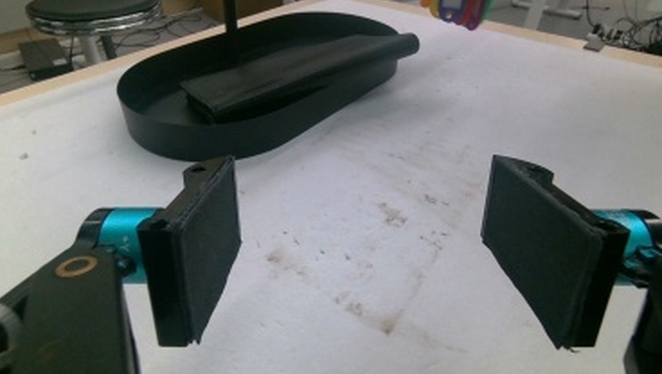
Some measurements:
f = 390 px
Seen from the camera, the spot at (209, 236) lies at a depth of 3.3 inches.
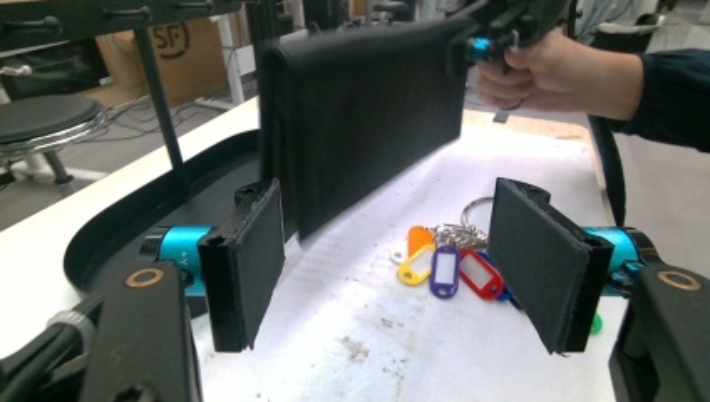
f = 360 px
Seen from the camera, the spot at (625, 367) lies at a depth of 2.8 inches.
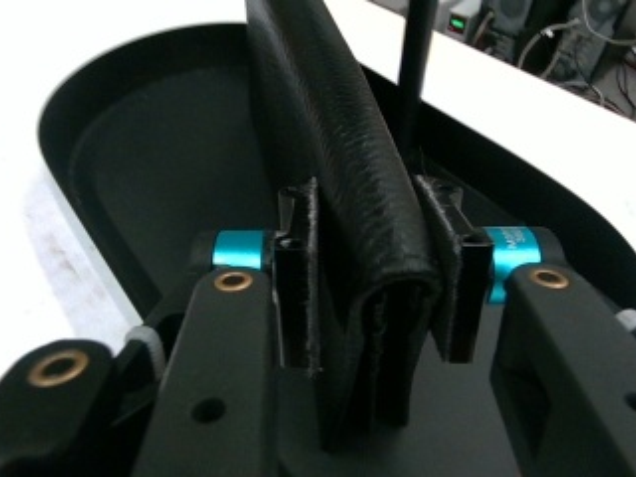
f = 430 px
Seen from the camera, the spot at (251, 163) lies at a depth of 8.8 inches.
